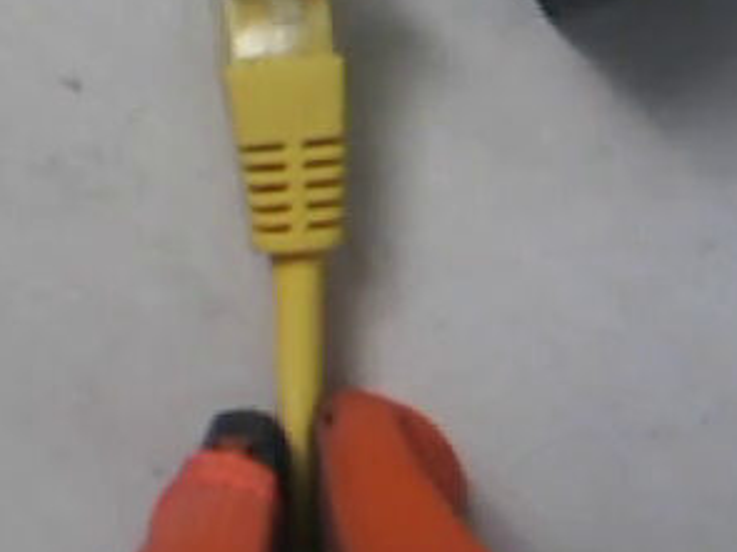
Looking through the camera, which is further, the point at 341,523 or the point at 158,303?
the point at 158,303

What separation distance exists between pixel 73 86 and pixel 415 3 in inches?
1.44

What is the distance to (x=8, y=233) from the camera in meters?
0.126

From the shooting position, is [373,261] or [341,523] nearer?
[341,523]

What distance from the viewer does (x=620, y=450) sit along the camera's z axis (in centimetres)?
13.2

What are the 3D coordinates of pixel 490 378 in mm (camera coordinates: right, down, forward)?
(13, 11, 131)

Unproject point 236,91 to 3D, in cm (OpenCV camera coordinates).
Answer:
(-1.2, -1.7, 11.0)

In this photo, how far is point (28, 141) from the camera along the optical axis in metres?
0.125

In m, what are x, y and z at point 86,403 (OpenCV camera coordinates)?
(-0.029, 0.013, 0.128)

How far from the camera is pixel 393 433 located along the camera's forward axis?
10.9 centimetres

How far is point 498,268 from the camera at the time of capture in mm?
130

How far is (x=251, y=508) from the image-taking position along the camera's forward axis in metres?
0.096

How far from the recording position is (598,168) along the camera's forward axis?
130 mm

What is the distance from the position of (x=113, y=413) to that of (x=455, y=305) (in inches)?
1.47

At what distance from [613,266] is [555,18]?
26mm

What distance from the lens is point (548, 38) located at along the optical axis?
12.8cm

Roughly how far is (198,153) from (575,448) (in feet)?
0.163

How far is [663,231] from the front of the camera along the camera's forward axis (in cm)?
13.1

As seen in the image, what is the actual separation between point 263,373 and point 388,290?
16mm

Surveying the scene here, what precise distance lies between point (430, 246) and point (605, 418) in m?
0.025
